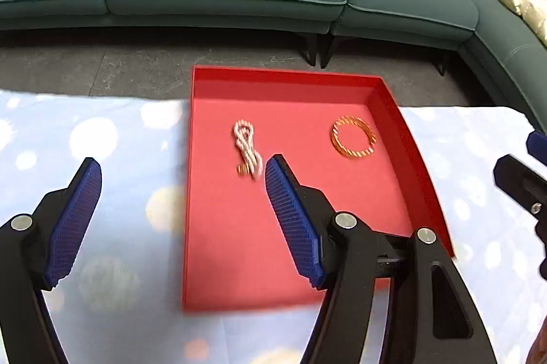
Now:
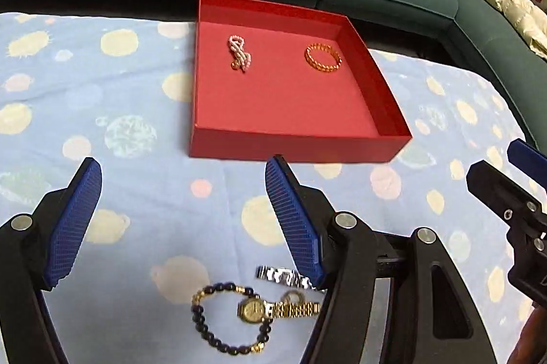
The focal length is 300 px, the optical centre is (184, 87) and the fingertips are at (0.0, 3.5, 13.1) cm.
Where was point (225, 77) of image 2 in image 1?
[230, 188]
